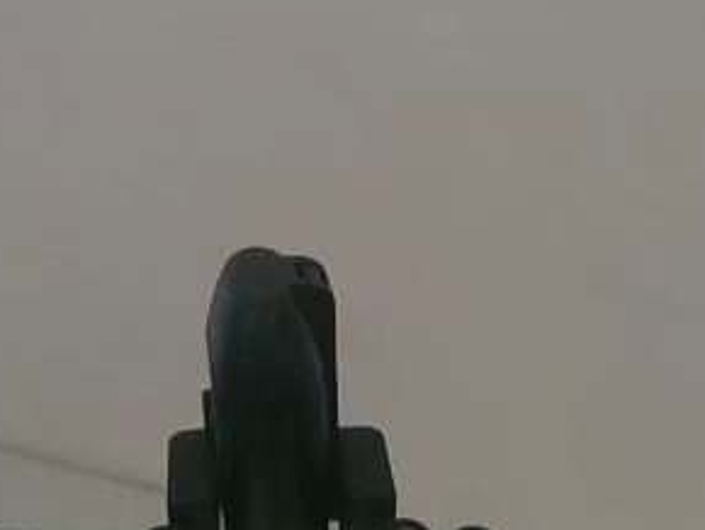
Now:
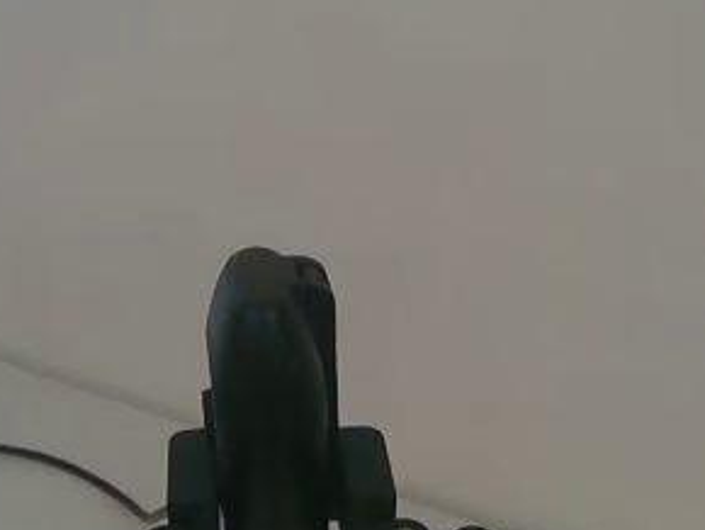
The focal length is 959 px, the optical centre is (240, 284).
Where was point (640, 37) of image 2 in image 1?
[574, 123]
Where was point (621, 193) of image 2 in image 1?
[572, 260]
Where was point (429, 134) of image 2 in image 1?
[395, 219]
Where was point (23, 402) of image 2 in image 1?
[36, 492]
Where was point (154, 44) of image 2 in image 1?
[137, 152]
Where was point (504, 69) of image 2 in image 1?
[457, 157]
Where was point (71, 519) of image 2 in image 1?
out of view
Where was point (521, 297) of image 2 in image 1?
[493, 360]
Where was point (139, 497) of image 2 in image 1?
out of view
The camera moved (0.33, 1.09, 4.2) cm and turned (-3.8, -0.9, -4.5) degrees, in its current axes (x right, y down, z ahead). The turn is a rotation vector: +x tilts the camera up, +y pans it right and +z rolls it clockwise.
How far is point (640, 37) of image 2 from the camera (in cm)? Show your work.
In image 1: (574, 123)
Lens distortion: small
Corrected for the turn = (574, 123) rotated by (3.8, 0.9, 4.5) degrees = (610, 84)
Disparity in y = 84 - 37 = 47 px
Pixels from centre = 84 - 284 = -200 px
Depth = (focal length * move down - pixels from centre * move ahead) / disparity = (959 * 1.09 - (-200) * 4.2) / 47 = (1045.31 - (-840)) / 47 = 1885.31 / 47 = 40.1 cm
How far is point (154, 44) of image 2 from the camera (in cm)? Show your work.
In image 1: (137, 152)
Lens distortion: small
Corrected for the turn = (137, 152) rotated by (3.8, 0.9, 4.5) degrees = (164, 80)
Disparity in y = 80 - 44 = 36 px
Pixels from centre = 80 - 284 = -204 px
Depth = (focal length * move down - pixels from centre * move ahead) / disparity = (959 * 1.09 - (-204) * 4.2) / 36 = (1045.31 - (-856.8)) / 36 = 1902.11 / 36 = 52.8 cm
